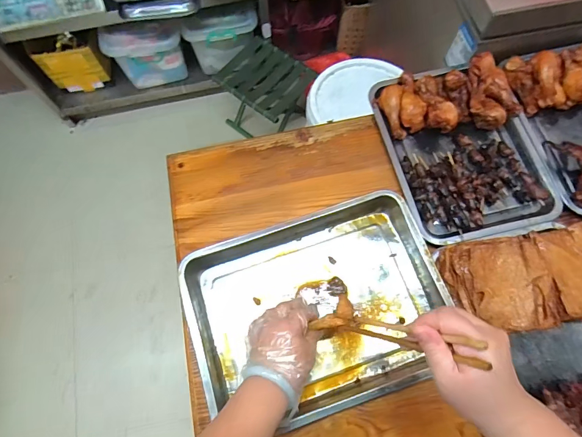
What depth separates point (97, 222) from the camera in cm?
164.0

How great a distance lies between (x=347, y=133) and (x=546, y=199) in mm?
373

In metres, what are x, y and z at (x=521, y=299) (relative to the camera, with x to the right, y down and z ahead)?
(0.333, 0.118, 0.530)

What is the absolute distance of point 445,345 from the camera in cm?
33.9

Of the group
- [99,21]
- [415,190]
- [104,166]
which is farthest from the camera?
[104,166]

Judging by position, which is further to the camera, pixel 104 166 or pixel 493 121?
pixel 104 166

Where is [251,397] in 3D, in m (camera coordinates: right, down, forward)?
(-0.045, 0.203, 0.417)

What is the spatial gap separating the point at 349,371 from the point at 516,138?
0.525 meters

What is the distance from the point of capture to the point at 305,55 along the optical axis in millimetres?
1498

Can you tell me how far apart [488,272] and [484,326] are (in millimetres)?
238

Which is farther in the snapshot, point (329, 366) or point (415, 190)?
point (415, 190)

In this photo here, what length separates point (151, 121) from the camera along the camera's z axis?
1.604m

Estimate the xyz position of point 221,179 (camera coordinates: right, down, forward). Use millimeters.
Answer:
(-130, -73, 692)

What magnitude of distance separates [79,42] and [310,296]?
1.313 m

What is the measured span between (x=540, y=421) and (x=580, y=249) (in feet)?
1.098

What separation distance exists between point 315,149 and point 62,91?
1.289 metres

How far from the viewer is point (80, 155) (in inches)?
64.84

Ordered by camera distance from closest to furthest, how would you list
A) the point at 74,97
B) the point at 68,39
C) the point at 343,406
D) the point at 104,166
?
1. the point at 343,406
2. the point at 68,39
3. the point at 74,97
4. the point at 104,166

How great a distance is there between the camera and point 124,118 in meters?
1.595

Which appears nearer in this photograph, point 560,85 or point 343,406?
point 343,406

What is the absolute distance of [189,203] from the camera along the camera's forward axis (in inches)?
26.34

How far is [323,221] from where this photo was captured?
62.6 cm

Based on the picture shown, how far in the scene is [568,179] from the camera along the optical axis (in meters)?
0.669
